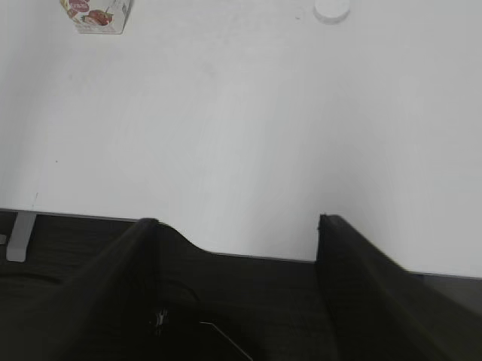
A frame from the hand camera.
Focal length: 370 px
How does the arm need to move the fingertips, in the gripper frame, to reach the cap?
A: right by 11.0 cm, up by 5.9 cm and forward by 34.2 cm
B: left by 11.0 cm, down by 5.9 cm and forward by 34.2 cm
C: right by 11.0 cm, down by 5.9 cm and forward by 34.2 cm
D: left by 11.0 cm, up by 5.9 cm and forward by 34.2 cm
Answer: A
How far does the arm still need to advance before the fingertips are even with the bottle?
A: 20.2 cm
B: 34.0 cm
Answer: B
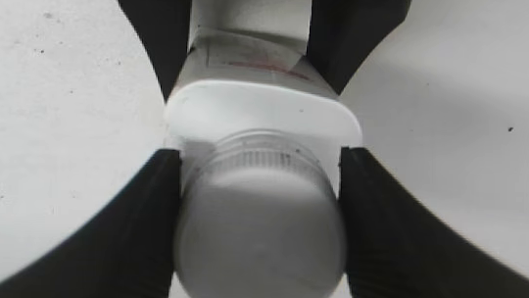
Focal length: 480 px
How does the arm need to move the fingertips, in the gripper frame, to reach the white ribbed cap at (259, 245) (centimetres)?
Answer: left by 0.1 cm, down by 0.2 cm and back by 1.9 cm
